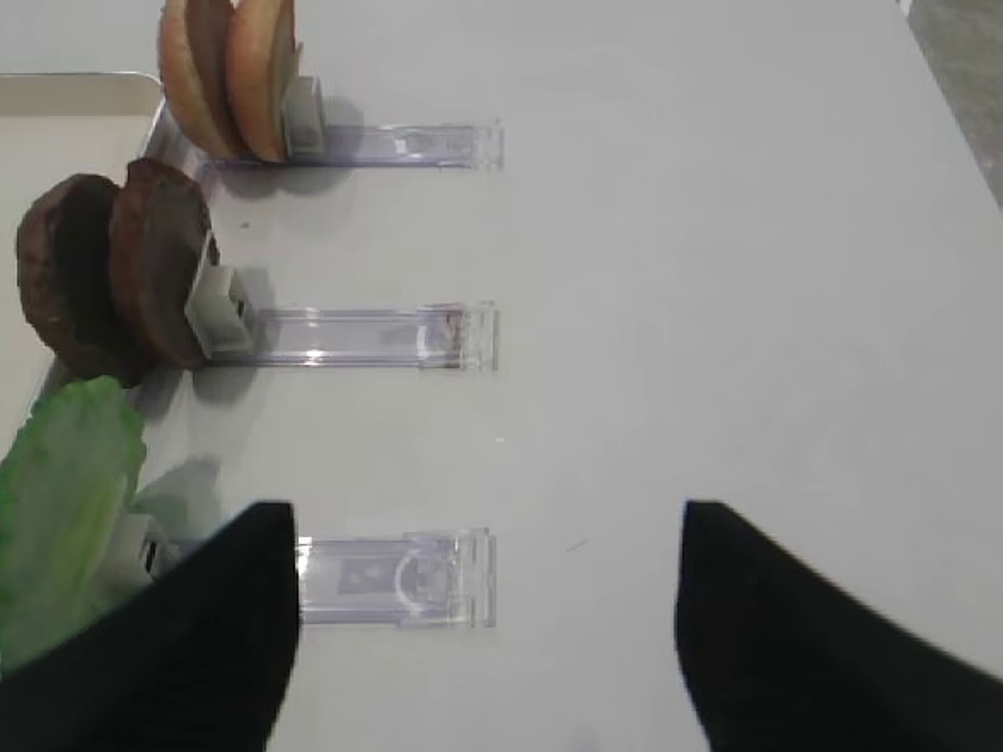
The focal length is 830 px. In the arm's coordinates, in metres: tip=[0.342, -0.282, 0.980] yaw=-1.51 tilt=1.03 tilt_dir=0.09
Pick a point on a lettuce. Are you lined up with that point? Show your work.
Lettuce: pixel (60, 514)
Where the gripper would land if lowered straight down: below the image
Offset right in the image ≈ -0.139 m
Offset up in the image ≈ 0.072 m
Image right, in the arm's axes = (cos(yaw), sin(yaw)) = (cos(-1.51), sin(-1.51)) = (0.061, -0.998)
Image up, in the arm's axes = (-sin(yaw), cos(yaw)) = (0.998, 0.061)
Move = offset right × image right + offset up × image up = -0.139 × (0.061, -0.998) + 0.072 × (0.998, 0.061) = (0.063, 0.143) m
Goal = tip + move = (0.342, -0.282) + (0.063, 0.143) = (0.405, -0.139) m
Distance to move = √(0.063² + 0.143²) = 0.156 m
Lined up (within 0.02 m)? 0.156 ≥ 0.02, so no
